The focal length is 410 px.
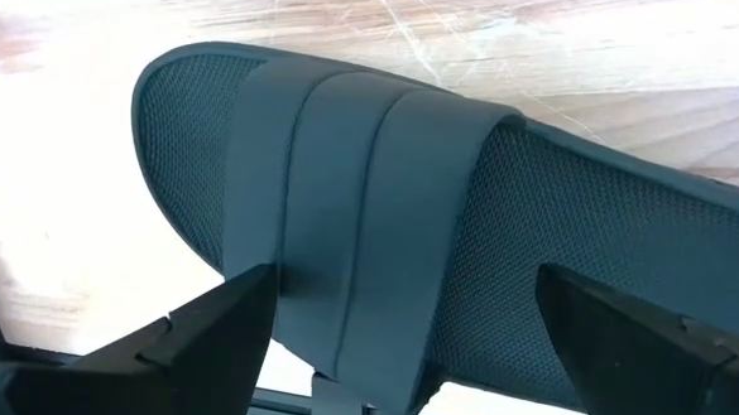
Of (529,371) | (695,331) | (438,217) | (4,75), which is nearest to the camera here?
(695,331)

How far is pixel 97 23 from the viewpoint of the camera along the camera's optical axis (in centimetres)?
17.4

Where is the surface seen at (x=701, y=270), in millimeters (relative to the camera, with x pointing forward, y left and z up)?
(118, -98, -19)

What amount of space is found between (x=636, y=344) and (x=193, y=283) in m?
0.193

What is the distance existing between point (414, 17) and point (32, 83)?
0.609 ft

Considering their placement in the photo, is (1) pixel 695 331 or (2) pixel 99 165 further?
(2) pixel 99 165

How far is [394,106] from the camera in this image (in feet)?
0.343

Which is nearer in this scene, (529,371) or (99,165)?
(529,371)

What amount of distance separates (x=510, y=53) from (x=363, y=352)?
0.105 meters

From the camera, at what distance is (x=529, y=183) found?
12.0 centimetres

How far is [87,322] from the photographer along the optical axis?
0.802 ft

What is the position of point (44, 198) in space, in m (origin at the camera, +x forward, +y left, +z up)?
(0.220, 0.175, 0.005)

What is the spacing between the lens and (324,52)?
0.150 meters

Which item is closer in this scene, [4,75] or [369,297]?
[369,297]

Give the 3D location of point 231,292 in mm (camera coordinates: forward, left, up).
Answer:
(86, 29, -18)

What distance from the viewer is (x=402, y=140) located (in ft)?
0.331

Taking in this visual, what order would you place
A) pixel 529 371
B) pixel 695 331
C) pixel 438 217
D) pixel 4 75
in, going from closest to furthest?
pixel 695 331
pixel 438 217
pixel 529 371
pixel 4 75

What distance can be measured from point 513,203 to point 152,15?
0.516 ft

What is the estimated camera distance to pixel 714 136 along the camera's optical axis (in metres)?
0.121

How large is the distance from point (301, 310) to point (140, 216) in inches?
4.95

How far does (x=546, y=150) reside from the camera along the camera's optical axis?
0.118 meters

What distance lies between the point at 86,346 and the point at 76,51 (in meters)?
0.178

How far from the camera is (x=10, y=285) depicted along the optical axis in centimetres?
25.6
